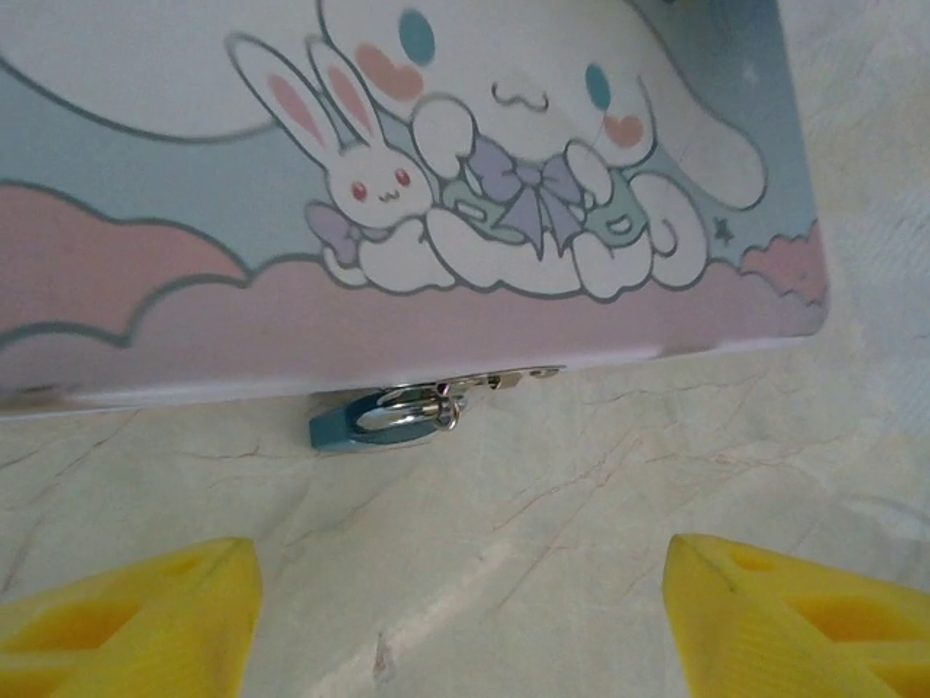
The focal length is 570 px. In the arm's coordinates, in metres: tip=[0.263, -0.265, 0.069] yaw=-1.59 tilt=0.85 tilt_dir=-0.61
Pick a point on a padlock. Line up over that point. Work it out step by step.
Padlock: at (371, 422)
Spot straight below the gripper: (343, 540)
Offset right in the picture ≈ -0.004 m
Offset up in the picture ≈ 0.026 m
Picture right, in the arm's axes = (cos(yaw), sin(yaw)) = (cos(-1.59), sin(-1.59)) = (-0.019, -1.000)
Picture up, in the arm's axes = (-sin(yaw), cos(yaw)) = (1.000, -0.019)
Move = offset right * picture right + offset up * picture up = -0.004 * (-0.019, -1.000) + 0.026 * (1.000, -0.019) = (0.026, 0.004) m
New position = tip + move = (0.263, -0.265) + (0.026, 0.004) = (0.289, -0.261) m
Length of the move = sqrt(0.026^2 + 0.004^2) = 0.026 m
Lined up before moving (within 0.02 m)? 0.026 >= 0.02, so no
